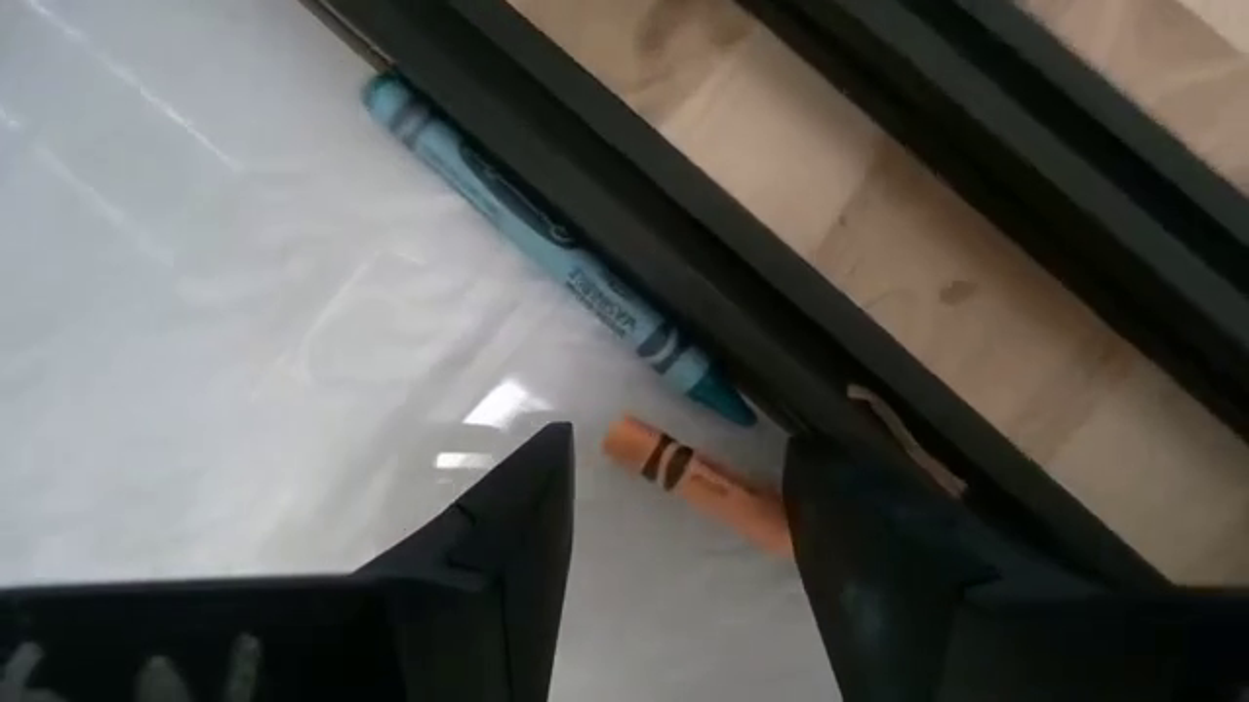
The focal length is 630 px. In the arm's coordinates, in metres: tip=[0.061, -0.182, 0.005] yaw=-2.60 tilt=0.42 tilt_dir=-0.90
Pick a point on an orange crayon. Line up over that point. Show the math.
Orange crayon: pixel (670, 465)
Where the gripper would land: (691, 455)
Gap right in the picture ≈ -0.004 m
Gap up in the picture ≈ -0.002 m
Picture right, in the arm's axes = (cos(yaw), sin(yaw)) = (cos(-2.60), sin(-2.60)) = (-0.857, -0.516)
Picture up, in the arm's axes = (-sin(yaw), cos(yaw)) = (0.516, -0.857)
Move = gap right × picture right + gap up × picture up = -0.004 × (-0.857, -0.516) + (-0.002) × (0.516, -0.857) = (0.002, 0.004) m
Goal = tip + move = (0.061, -0.182) + (0.002, 0.004) = (0.063, -0.178) m
Distance to move = √(0.002² + 0.004²) = 0.004 m
Already lined up (within 0.02 m)? 0.004 < 0.02, so yes
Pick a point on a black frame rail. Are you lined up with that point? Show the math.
Black frame rail: pixel (961, 75)
Where the gripper would land: (691, 455)
Gap right in the picture ≈ 0.045 m
Gap up in the picture ≈ 0.065 m
Picture right, in the arm's axes = (cos(yaw), sin(yaw)) = (cos(-2.60), sin(-2.60)) = (-0.857, -0.516)
Picture up, in the arm's axes = (-sin(yaw), cos(yaw)) = (0.516, -0.857)
Move = gap right × picture right + gap up × picture up = 0.045 × (-0.857, -0.516) + 0.065 × (0.516, -0.857) = (-0.005, -0.079) m
Goal = tip + move = (0.061, -0.182) + (-0.005, -0.079) = (0.056, -0.261) m
Distance to move = √((-0.005)² + (-0.079)²) = 0.079 m
Lined up (within 0.02 m)? 0.079 ≥ 0.02, so no
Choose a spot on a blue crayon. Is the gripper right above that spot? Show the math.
Blue crayon: pixel (397, 106)
Where the gripper would land: (691, 455)
Gap right in the picture ≈ -0.055 m
Gap up in the picture ≈ 0.064 m
Picture right, in the arm's axes = (cos(yaw), sin(yaw)) = (cos(-2.60), sin(-2.60)) = (-0.857, -0.516)
Picture up, in the arm's axes = (-sin(yaw), cos(yaw)) = (0.516, -0.857)
Move = gap right × picture right + gap up × picture up = -0.055 × (-0.857, -0.516) + 0.064 × (0.516, -0.857) = (0.080, -0.026) m
Goal = tip + move = (0.061, -0.182) + (0.080, -0.026) = (0.141, -0.208) m
Distance to move = √(0.080² + (-0.026)²) = 0.084 m
Lined up (within 0.02 m)? 0.084 ≥ 0.02, so no
